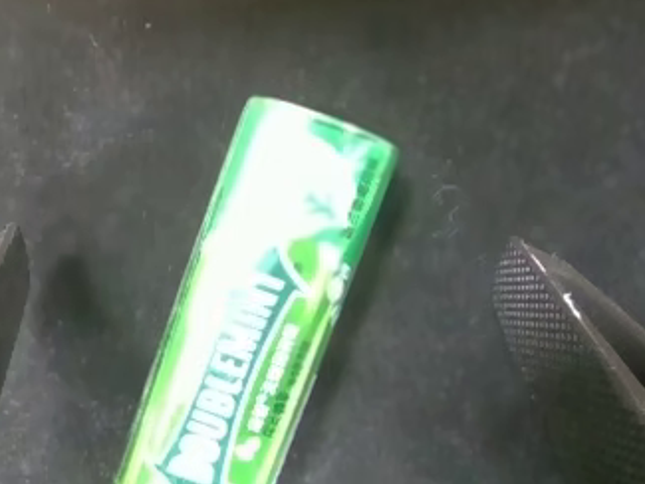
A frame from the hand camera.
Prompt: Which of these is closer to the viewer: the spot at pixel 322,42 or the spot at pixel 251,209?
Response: the spot at pixel 251,209

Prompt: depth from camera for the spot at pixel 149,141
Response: 5.2 inches

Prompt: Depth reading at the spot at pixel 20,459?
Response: 5.0 inches

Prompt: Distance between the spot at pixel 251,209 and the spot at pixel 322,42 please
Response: 1.7 inches

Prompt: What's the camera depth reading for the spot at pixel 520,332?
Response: 5.0 inches

